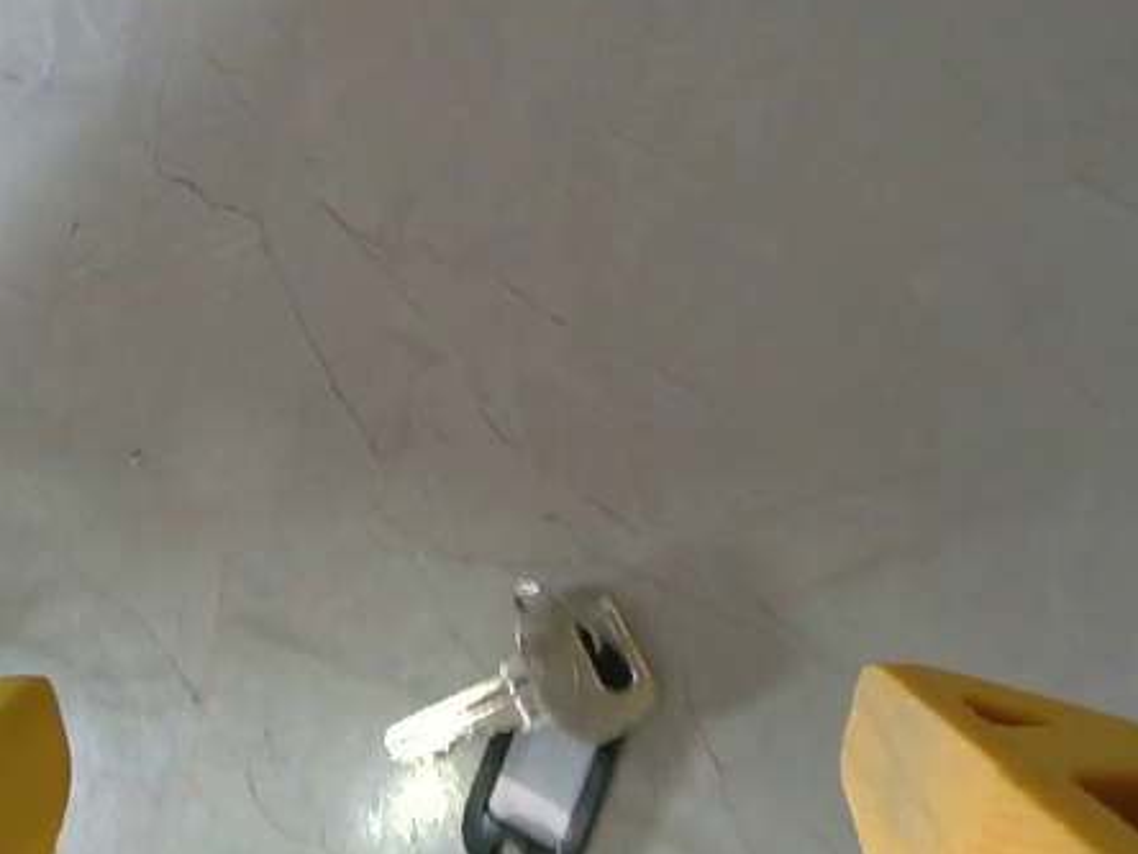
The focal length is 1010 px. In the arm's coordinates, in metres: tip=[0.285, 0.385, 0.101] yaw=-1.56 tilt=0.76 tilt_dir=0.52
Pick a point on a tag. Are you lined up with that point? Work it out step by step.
Tag: at (539, 806)
Where the gripper would land if lowered vertically: (670, 642)
Gap right in the picture ≈ -0.024 m
Gap up in the picture ≈ -0.029 m
Picture right, in the arm's axes = (cos(yaw), sin(yaw)) = (cos(-1.56), sin(-1.56)) = (0.011, -1.000)
Picture up, in the arm's axes = (-sin(yaw), cos(yaw)) = (1.000, 0.011)
Move = gap right × picture right + gap up × picture up = -0.024 × (0.011, -1.000) + (-0.029) × (1.000, 0.011) = (-0.029, 0.024) m
Goal = tip + move = (0.285, 0.385) + (-0.029, 0.024) = (0.256, 0.409) m
Distance to move = √((-0.029)² + 0.024²) = 0.038 m
Lined up (within 0.02 m)? 0.038 ≥ 0.02, so no
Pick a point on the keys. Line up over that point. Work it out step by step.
Keys: at (557, 675)
Where the gripper would land if lowered vertically: (670, 642)
Gap right in the picture ≈ -0.019 m
Gap up in the picture ≈ -0.006 m
Picture right, in the arm's axes = (cos(yaw), sin(yaw)) = (cos(-1.56), sin(-1.56)) = (0.011, -1.000)
Picture up, in the arm's axes = (-sin(yaw), cos(yaw)) = (1.000, 0.011)
Move = gap right × picture right + gap up × picture up = -0.019 × (0.011, -1.000) + (-0.006) × (1.000, 0.011) = (-0.006, 0.019) m
Goal = tip + move = (0.285, 0.385) + (-0.006, 0.019) = (0.279, 0.404) m
Distance to move = √((-0.006)² + 0.019²) = 0.01992 m
Lined up before the move (within 0.02 m)? 0.01992 < 0.02, so yes
